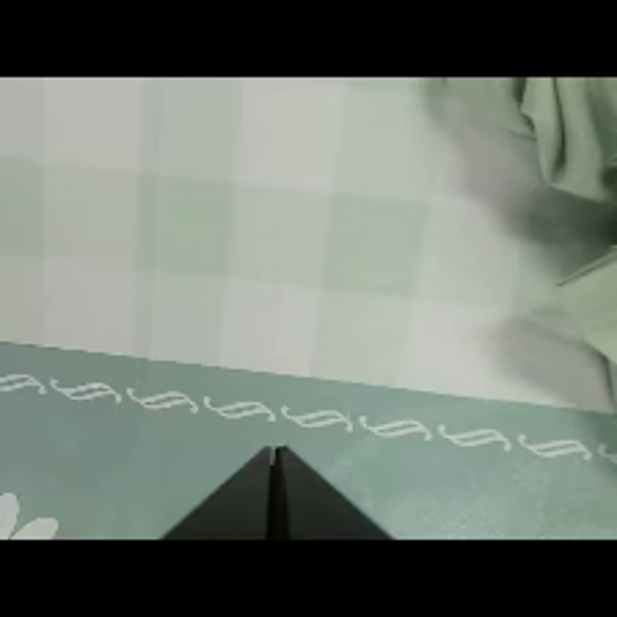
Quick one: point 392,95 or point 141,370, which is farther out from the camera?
point 141,370
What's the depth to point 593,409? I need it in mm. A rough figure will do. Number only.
303
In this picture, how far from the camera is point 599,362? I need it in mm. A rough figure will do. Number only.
296
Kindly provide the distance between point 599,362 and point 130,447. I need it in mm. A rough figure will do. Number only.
232
